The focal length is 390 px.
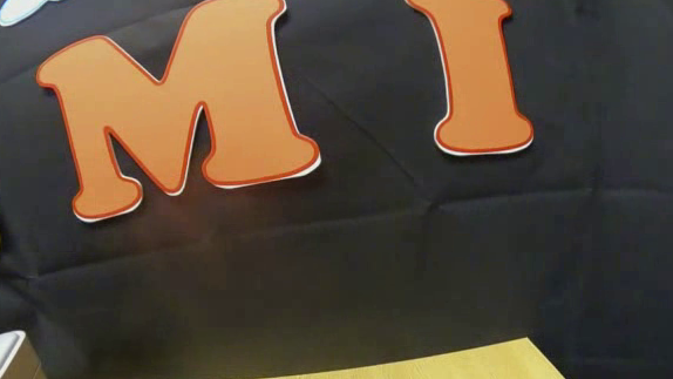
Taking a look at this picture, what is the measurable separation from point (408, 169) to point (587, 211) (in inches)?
13.21

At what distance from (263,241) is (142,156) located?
226 millimetres

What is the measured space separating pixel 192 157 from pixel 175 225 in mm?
118

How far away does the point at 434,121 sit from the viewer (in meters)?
0.516

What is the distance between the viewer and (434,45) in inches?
19.50

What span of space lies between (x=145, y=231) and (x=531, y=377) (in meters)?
0.660

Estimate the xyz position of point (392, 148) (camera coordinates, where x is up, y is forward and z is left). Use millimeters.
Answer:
(67, 519, -77)

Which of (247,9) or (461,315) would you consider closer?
(247,9)

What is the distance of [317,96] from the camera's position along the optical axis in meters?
0.499

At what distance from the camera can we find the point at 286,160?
20.04 inches

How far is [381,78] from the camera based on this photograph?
500 mm

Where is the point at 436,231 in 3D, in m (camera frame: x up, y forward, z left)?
(-0.064, 0.545, -0.149)

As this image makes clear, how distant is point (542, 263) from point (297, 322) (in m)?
0.429

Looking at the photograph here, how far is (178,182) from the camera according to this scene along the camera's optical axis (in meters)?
0.501

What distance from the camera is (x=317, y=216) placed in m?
0.530

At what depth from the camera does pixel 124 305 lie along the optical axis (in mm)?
529

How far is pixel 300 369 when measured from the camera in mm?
574

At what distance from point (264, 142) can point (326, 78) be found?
0.431ft

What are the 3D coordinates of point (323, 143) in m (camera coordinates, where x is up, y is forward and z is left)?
(0.071, 0.511, 0.017)
